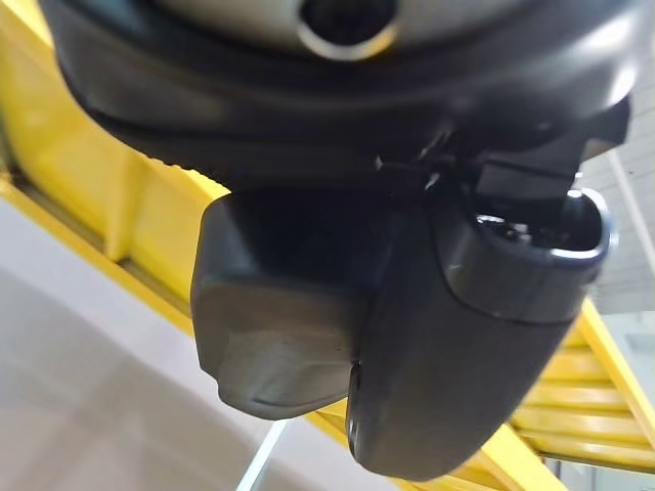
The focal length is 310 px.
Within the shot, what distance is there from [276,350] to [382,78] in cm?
7.1

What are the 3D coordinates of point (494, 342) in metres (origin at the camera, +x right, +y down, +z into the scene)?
(0.030, 0.016, 0.061)

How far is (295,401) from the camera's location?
0.341 feet

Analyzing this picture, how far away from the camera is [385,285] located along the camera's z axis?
0.236ft

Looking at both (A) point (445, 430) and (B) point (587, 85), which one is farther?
(A) point (445, 430)

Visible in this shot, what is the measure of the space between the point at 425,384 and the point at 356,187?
4.6cm

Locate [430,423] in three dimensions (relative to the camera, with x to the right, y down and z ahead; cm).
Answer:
(2.1, 3.9, 7.5)

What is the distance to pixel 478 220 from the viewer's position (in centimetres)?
5.1

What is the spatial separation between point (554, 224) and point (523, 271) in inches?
0.53

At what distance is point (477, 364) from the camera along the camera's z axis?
2.55 inches

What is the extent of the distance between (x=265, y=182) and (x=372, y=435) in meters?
0.070

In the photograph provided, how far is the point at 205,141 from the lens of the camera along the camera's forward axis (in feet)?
0.200

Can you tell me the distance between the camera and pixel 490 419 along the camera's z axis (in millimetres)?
71

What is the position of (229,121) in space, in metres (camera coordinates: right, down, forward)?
(-0.021, -0.025, 0.057)

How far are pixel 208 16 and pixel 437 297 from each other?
0.058 m

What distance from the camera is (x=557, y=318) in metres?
0.056

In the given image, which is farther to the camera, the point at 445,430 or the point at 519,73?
the point at 445,430

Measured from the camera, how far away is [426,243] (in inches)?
2.38

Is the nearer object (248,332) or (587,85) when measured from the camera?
(587,85)

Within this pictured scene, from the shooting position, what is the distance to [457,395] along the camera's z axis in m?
0.070

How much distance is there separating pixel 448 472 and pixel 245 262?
0.247 feet
